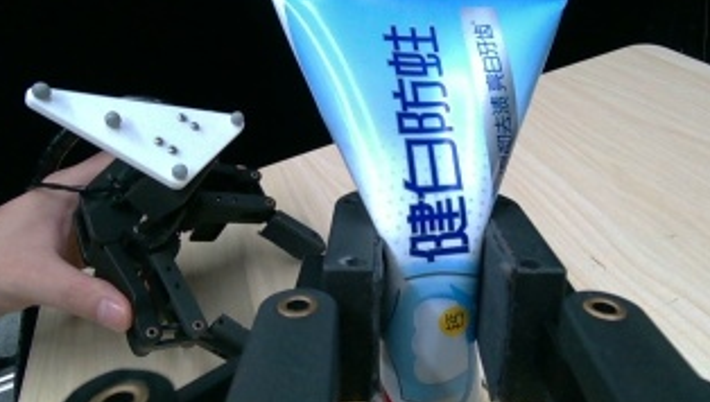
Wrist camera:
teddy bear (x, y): Teddy bear not visible
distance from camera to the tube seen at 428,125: 87 millimetres
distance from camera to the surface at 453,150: 87 millimetres
